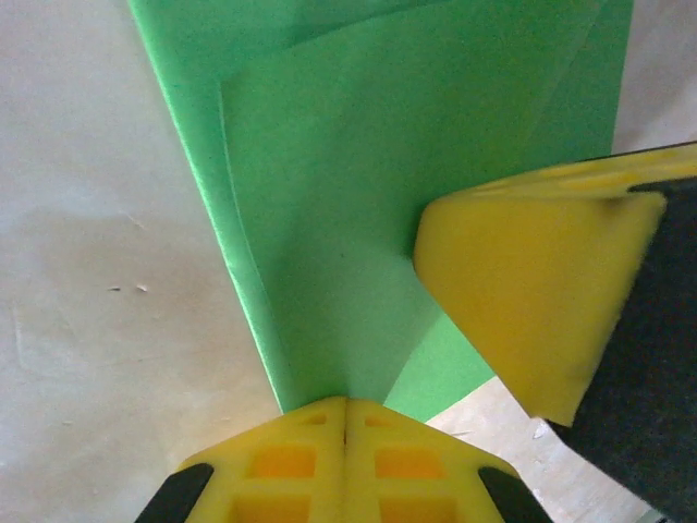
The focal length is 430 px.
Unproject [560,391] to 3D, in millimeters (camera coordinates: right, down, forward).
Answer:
(29, 17, 57)

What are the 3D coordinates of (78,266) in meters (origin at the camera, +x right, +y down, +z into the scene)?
(-0.035, 0.000, 0.057)

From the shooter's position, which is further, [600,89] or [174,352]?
[600,89]

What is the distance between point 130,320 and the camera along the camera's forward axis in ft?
0.206

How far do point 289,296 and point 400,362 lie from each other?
0.035 metres

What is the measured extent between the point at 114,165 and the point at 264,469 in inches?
2.03

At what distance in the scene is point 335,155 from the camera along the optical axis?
67 millimetres

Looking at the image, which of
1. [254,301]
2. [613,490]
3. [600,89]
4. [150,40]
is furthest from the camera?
[613,490]

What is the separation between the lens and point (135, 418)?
0.069m

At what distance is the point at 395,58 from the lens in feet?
0.217

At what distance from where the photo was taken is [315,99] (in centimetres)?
6.2

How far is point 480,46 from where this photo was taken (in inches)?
2.88

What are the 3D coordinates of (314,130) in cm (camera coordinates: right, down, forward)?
(-0.4, -2.0, 6.4)

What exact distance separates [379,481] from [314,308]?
0.030 m

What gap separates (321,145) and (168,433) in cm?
5.5

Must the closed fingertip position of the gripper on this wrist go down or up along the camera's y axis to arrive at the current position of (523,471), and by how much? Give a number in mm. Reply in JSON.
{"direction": "down", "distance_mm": 41}

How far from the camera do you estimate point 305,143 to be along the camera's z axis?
6.4cm

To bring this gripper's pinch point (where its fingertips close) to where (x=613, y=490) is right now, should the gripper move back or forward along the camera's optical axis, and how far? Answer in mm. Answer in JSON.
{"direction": "forward", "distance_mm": 129}

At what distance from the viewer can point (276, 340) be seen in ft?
0.251

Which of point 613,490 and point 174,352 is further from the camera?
point 613,490

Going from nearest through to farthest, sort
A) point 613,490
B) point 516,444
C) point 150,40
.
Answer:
1. point 150,40
2. point 516,444
3. point 613,490

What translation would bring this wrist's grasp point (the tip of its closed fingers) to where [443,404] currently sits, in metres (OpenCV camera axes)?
(0.026, 0.002, 0.017)

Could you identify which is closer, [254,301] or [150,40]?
[150,40]

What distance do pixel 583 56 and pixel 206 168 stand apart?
3.14 inches

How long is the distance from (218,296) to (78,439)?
3.1 centimetres

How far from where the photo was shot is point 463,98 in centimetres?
7.6

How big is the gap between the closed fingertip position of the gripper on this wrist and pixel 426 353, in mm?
24
